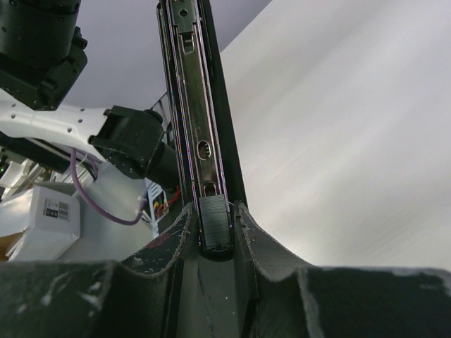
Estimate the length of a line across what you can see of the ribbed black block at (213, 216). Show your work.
Real size ≈ 2.5 cm
Edge pixels: (211, 196), (218, 248)
Size in the image = √((218 - 211)² + (248 - 196)²) = 52 px
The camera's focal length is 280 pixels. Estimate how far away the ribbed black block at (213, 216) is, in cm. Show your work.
Distance = focal length · real size / size in the image = 280 · 2.5 / 52 = 13.5 cm
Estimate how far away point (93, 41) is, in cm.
58.9
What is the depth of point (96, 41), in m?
0.589
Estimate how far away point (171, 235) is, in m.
0.098
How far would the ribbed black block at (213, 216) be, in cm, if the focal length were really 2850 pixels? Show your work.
Distance = focal length · real size / size in the image = 2850 · 2.5 / 52 = 137.0 cm
